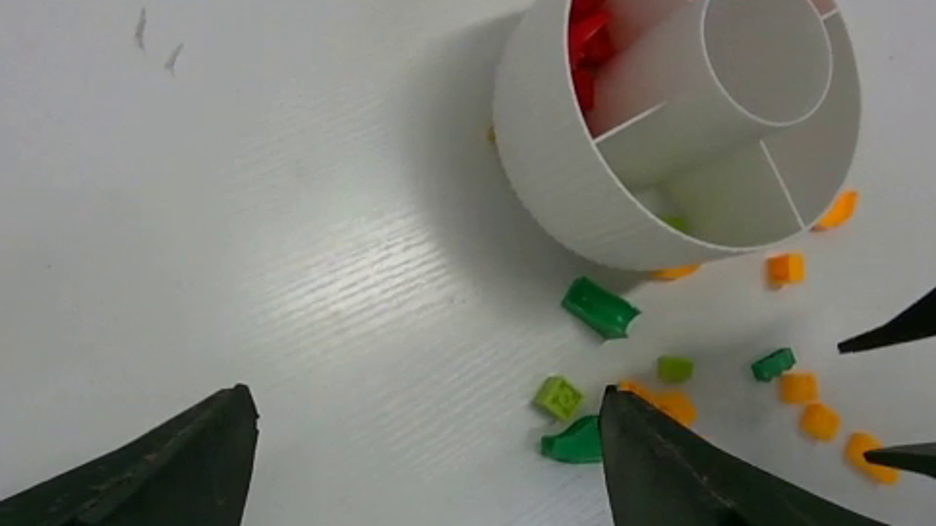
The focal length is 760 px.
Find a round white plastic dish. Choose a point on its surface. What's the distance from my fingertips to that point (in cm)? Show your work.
Where the fingertips would meet: pixel (423, 406), depth ≈ 14.9 cm
Round white plastic dish: pixel (724, 118), depth ≈ 28.4 cm
Forward = object depth − fingertip depth = 28.4 − 14.9 = 13.5 cm
Right of the fingertips ≈ 10.7 cm
Down from the fingertips ≈ -9.1 cm
Straight-line distance = √(forward² + right² + down²) = √(13.5² + 10.7² + (-9.1)²) = 19.5 cm
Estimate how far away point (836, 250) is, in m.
0.441
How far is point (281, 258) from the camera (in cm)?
32.9
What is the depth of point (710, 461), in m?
0.102
